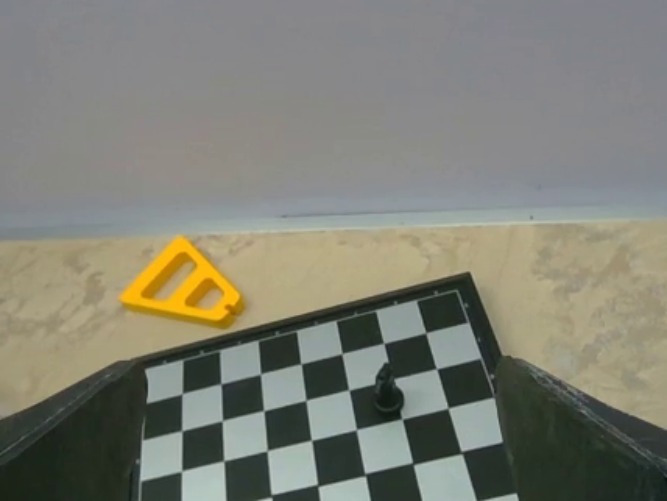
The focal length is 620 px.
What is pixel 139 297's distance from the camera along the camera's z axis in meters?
0.61

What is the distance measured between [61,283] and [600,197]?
0.57m

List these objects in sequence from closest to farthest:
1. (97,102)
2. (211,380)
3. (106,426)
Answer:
(106,426) → (211,380) → (97,102)

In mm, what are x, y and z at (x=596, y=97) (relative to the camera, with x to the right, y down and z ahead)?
(215, -124, 515)

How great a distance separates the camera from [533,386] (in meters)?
0.12

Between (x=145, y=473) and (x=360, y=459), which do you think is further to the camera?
(x=145, y=473)

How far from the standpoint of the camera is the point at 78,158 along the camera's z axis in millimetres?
669

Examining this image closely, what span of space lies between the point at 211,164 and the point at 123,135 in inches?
3.65

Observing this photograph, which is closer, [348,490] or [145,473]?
[348,490]

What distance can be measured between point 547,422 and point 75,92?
59.7 centimetres

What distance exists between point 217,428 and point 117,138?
326mm

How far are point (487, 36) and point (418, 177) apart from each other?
15.6 centimetres

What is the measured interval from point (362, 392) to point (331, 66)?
0.901 feet

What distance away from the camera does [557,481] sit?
0.358 ft

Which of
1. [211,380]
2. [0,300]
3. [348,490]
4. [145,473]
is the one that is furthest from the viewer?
[0,300]

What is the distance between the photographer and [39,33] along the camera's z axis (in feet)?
1.82

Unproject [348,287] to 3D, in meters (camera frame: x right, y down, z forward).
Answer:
(0.014, 0.036, 0.581)

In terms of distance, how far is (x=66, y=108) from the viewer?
2.025 feet

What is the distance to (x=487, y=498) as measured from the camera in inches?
15.93

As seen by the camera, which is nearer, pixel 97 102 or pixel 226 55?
pixel 226 55

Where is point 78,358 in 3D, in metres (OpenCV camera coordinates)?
(-0.254, 0.107, 0.597)

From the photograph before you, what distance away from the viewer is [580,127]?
0.54m

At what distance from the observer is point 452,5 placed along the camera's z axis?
18.82 inches
